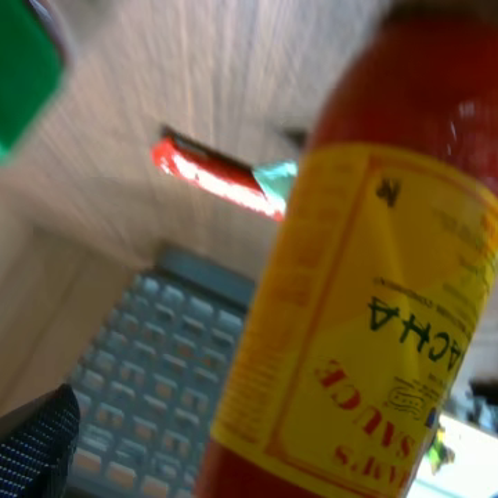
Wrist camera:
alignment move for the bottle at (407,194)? Right 2.4 cm / up 4.2 cm
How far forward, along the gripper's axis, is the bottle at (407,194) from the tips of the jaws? 2.0 cm
